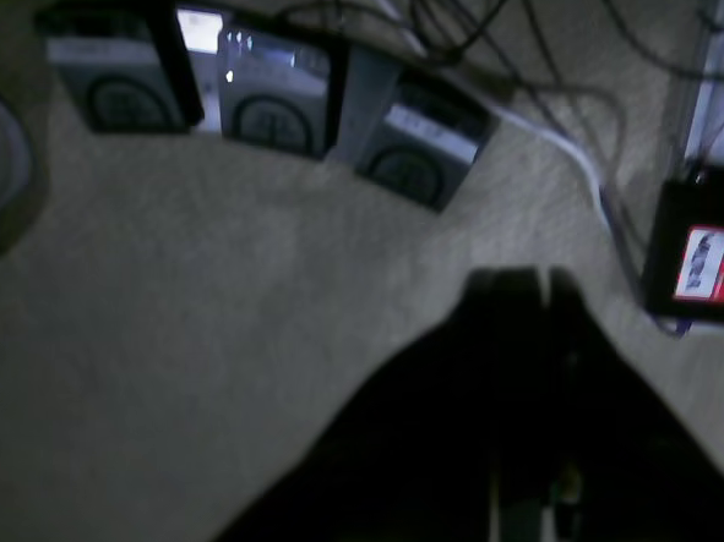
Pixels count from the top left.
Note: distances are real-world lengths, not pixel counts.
The distance separating point (146, 486) and point (521, 121) is roughly 28 inches.
Judging by eye, point (521, 121) is 22 inches from the camera.
The distance separating point (233, 29) and point (126, 278) is roughly 12 inches.
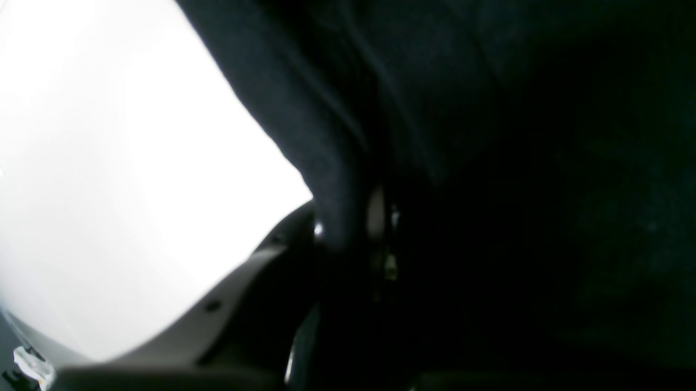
Judging by eye, point (268, 261) is 3 inches from the camera.
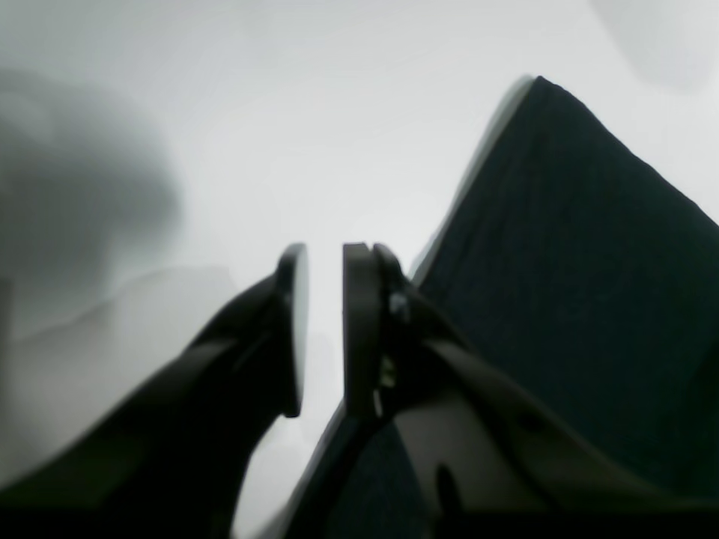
Judging by eye, point (344, 239) is 7 inches from the camera.
